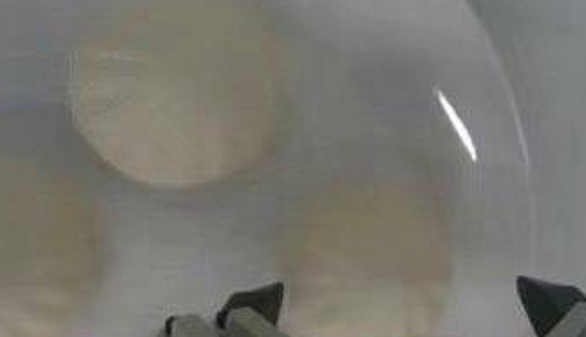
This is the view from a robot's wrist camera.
From the camera's point of view, is the baozi at (176, 86) more than 54 cm away?
no

what depth is the plate at (486, 141) at
about 27.0 cm

When you look at this photo, can you tell me which of the two, the point at (558, 278) or the point at (92, 69), is positioned farther away from the camera that took it?
the point at (558, 278)

At what distance from the camera does the point at (369, 46) appear?
about 25.6 cm

Which has the lower depth value, the point at (571, 199) or the point at (134, 151)?
the point at (134, 151)

Depth estimate for the point at (28, 37), please.
about 22.9 cm

In this picture, how far from the camera is the point at (471, 111)?
about 26.7 cm

